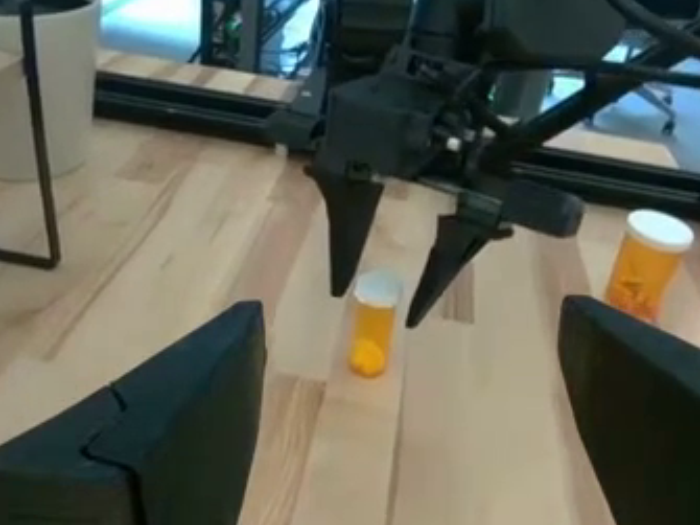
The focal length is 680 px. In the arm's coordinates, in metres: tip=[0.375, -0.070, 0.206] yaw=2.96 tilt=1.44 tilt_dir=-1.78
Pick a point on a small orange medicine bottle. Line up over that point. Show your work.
Small orange medicine bottle: pixel (375, 327)
Where the gripper would land: below the picture
Offset right in the picture ≈ 0.030 m
Offset up in the picture ≈ 0.225 m
Picture right, in the arm's axes = (cos(yaw), sin(yaw)) = (cos(2.96), sin(2.96)) = (-0.984, 0.181)
Picture up, in the arm's axes = (-sin(yaw), cos(yaw)) = (-0.181, -0.984)
Move = offset right · picture right + offset up · picture up = 0.030 · (-0.984, 0.181) + 0.225 · (-0.181, -0.984) = (-0.070, -0.216) m
New position = tip + move = (0.375, -0.070) + (-0.070, -0.216) = (0.305, -0.286) m
Distance to move = √((-0.070)² + (-0.216)²) = 0.227 m
Already lined up (within 0.02 m)? 0.227 ≥ 0.02, so no
